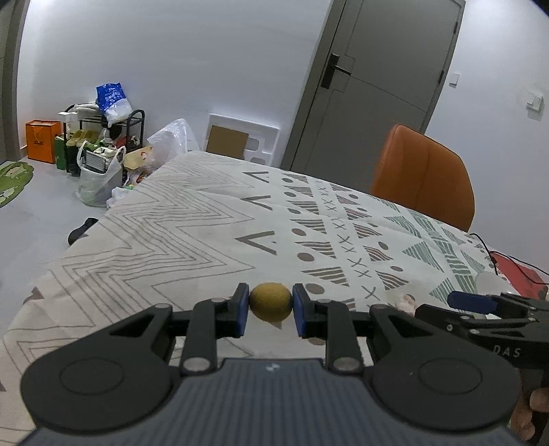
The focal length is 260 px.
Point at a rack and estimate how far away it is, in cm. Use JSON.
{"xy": [132, 119], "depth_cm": 142.6}
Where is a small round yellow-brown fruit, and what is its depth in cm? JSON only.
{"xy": [269, 299], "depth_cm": 12.8}
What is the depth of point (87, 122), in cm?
133.5
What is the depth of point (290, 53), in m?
1.275
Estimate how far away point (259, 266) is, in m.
0.238
